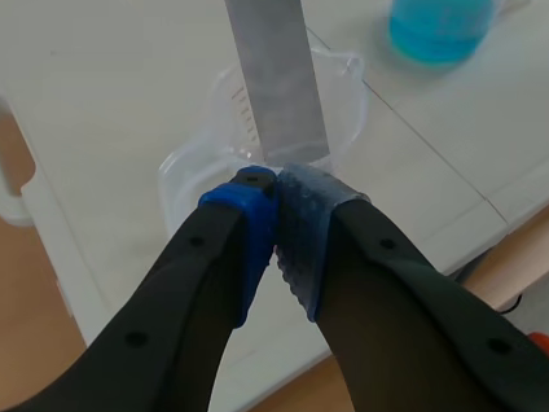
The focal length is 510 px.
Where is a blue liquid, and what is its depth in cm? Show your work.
Pixel: (440, 20)
Endpoints: (391, 15), (489, 29)
Span in the image = √((489 - 391)² + (29 - 15)²) = 99 px
Real span ≈ 7.1 cm
Distance = focal length × real span / span in the image = 510 × 7.1 / 99 = 36.6 cm
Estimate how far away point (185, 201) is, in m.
0.300
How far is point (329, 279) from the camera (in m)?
0.103
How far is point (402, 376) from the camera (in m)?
0.077
